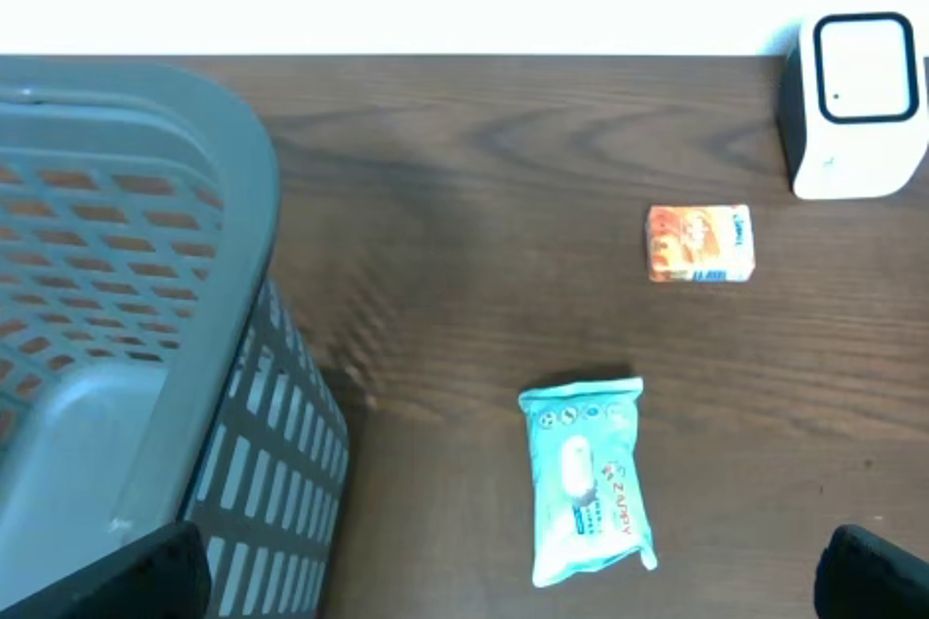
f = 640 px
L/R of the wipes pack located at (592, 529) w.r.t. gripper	Right.
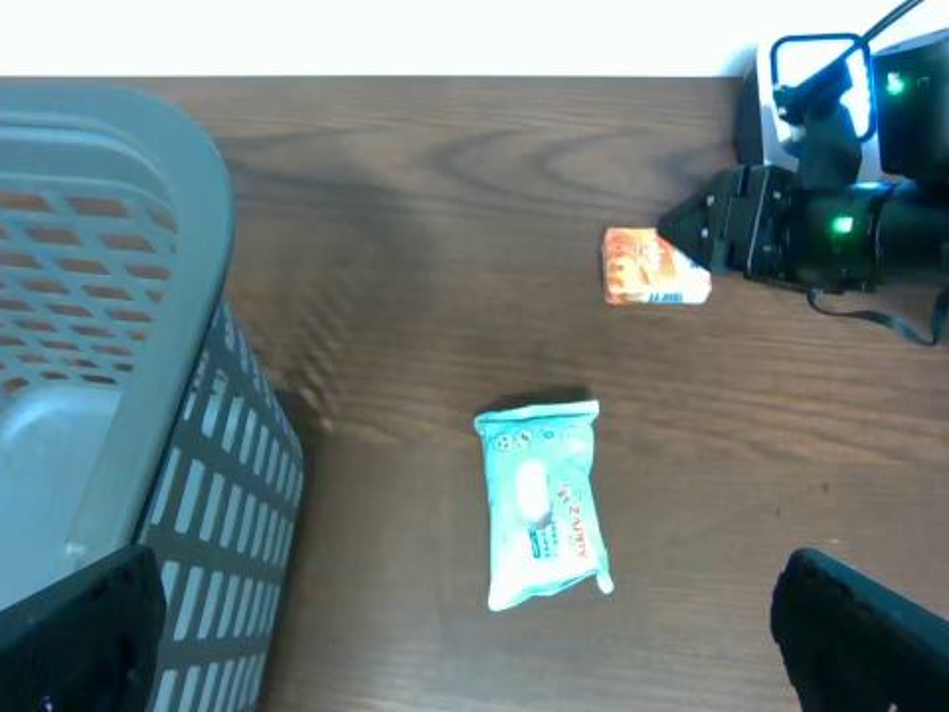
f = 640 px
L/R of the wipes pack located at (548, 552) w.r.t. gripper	Right.
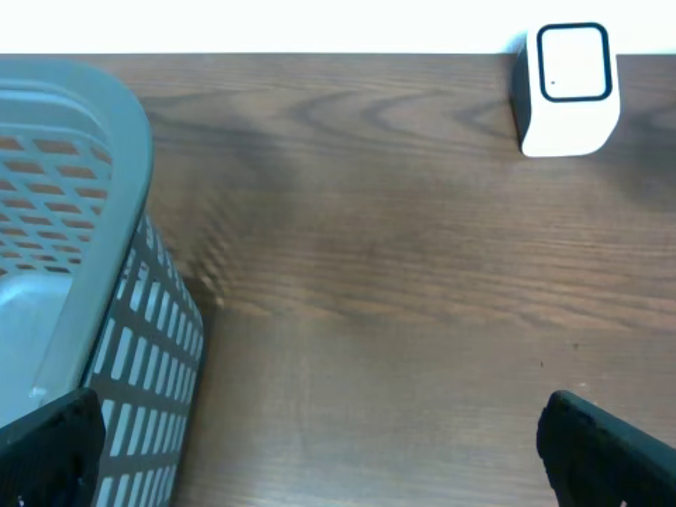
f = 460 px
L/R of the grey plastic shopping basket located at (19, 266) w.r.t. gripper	Left.
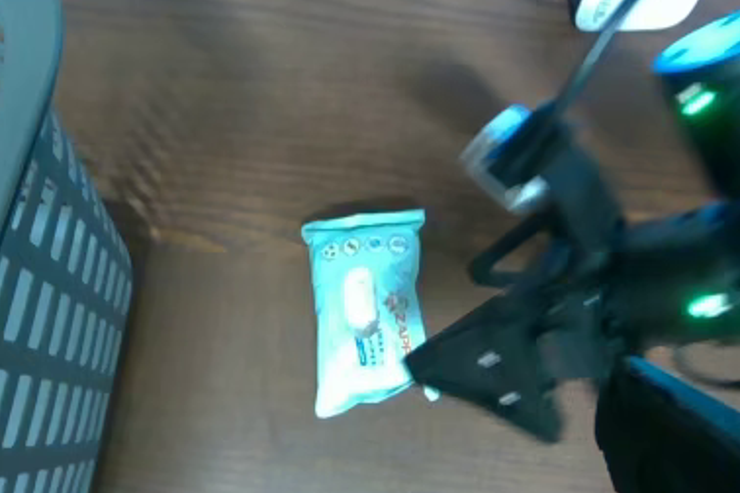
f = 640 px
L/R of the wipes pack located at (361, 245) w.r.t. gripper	Right.
